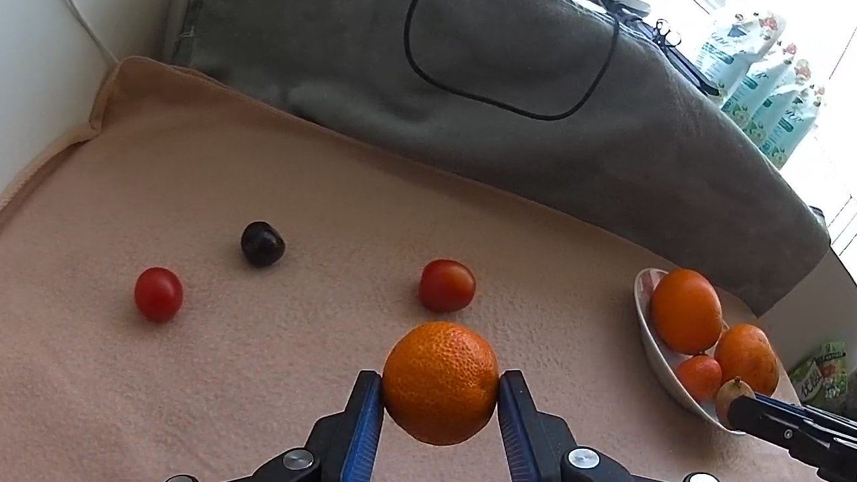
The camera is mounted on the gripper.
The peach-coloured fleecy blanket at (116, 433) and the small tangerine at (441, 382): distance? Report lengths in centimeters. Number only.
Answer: 13.3
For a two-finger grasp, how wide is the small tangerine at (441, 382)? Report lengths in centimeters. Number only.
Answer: 3.3
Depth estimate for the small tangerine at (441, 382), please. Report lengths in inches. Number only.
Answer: 4.2
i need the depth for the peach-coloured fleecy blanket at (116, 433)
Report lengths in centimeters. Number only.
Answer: 11.4
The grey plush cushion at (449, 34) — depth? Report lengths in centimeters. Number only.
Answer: 25.9
